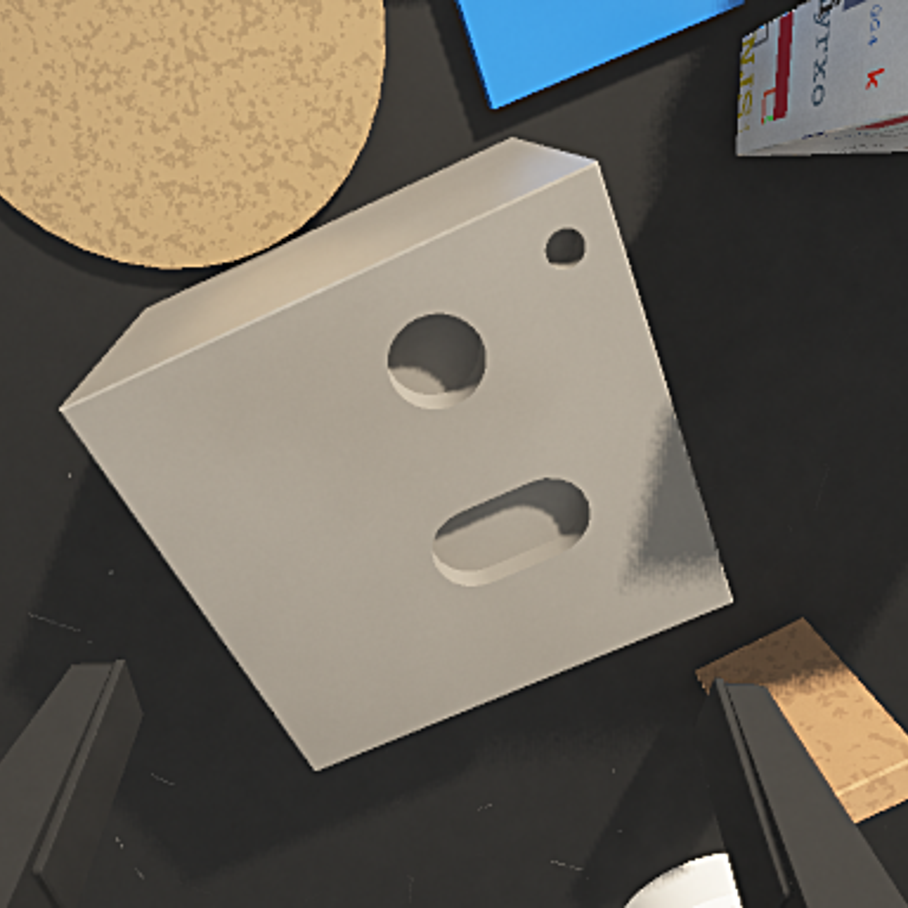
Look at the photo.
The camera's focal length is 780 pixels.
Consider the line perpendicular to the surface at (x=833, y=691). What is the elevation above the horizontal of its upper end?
approx. 0°
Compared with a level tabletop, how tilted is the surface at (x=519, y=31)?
approx. 0°
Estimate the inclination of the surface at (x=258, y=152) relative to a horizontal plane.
approx. 0°
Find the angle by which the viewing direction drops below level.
approx. 64°
